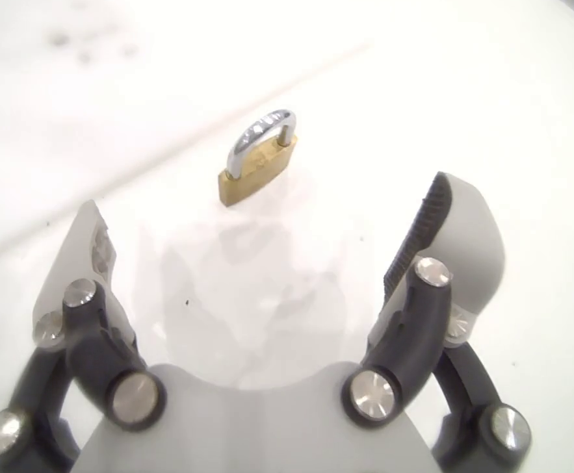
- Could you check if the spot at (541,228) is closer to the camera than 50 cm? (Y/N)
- Y
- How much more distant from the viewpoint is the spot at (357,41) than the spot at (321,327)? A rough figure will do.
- 4 cm
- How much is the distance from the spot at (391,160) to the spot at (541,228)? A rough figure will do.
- 11 cm
